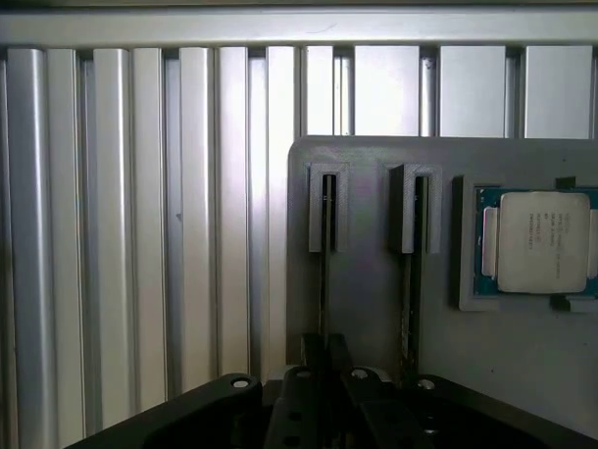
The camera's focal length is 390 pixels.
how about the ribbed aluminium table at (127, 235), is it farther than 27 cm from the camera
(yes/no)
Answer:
No.
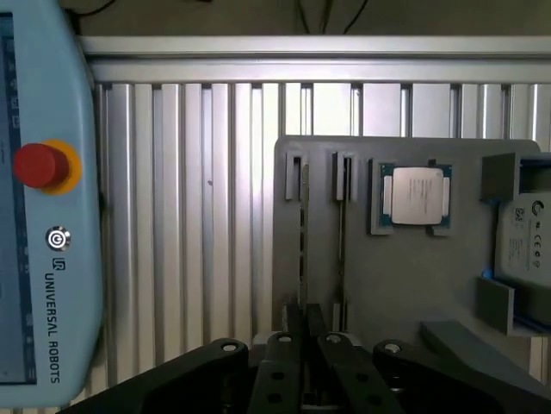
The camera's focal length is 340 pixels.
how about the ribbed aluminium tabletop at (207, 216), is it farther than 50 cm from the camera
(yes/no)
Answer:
No.
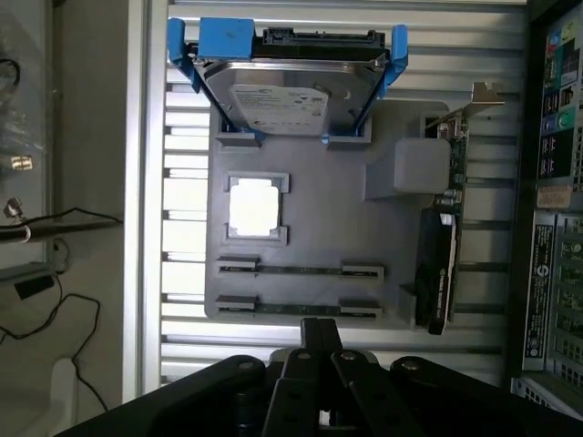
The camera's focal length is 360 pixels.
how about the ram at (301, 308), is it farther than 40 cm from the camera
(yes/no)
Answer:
No.
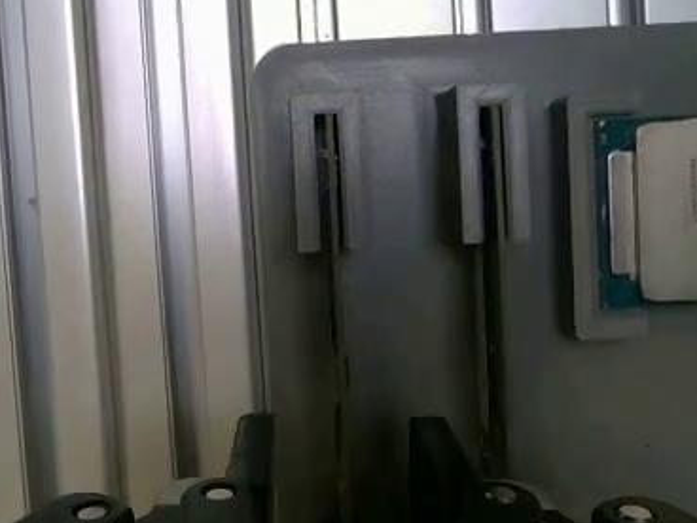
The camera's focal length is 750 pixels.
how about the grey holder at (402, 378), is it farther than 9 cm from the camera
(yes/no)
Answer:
Yes.
